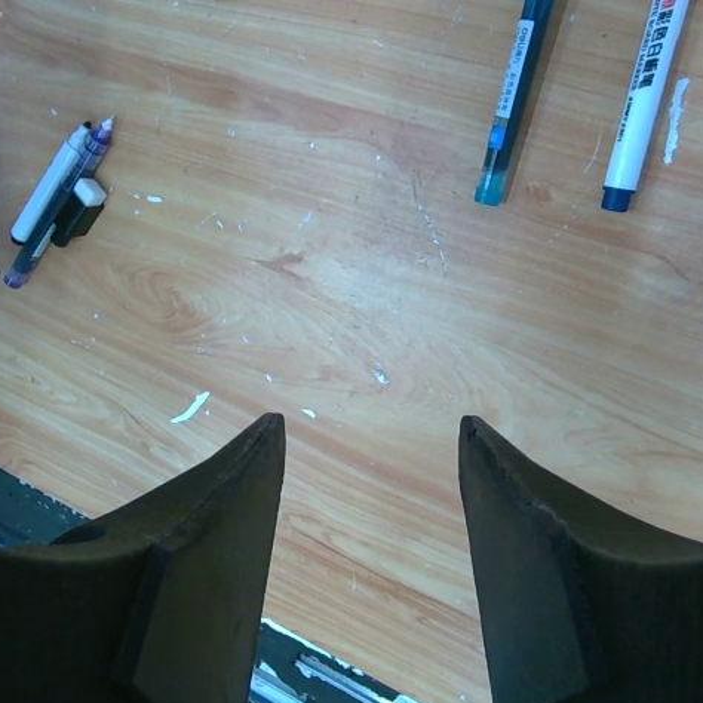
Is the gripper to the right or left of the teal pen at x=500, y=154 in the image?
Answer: Left
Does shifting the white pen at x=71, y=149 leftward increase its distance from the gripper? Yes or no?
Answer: Yes
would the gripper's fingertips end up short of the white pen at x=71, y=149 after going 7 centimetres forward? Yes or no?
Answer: Yes
